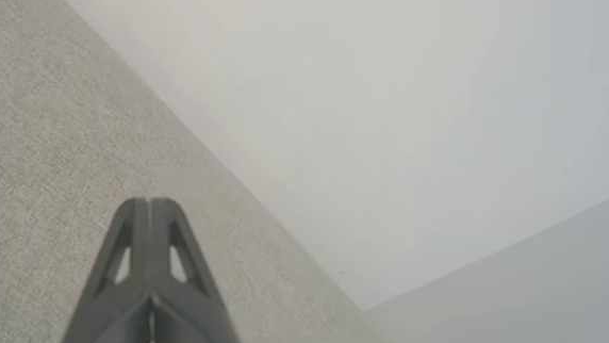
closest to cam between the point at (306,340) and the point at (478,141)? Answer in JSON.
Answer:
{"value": "point at (306,340)"}
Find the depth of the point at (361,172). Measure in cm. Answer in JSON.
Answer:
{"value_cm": 78.1}
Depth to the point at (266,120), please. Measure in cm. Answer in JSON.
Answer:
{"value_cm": 70.6}
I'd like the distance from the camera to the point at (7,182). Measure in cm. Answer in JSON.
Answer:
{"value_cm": 21.9}
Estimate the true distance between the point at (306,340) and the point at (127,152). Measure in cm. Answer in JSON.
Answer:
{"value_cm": 20.2}
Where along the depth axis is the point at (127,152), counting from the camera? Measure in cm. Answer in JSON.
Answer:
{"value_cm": 32.6}
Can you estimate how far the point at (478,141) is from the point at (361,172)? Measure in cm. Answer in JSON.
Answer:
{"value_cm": 15.4}
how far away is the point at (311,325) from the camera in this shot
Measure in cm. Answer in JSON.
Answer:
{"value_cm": 44.6}
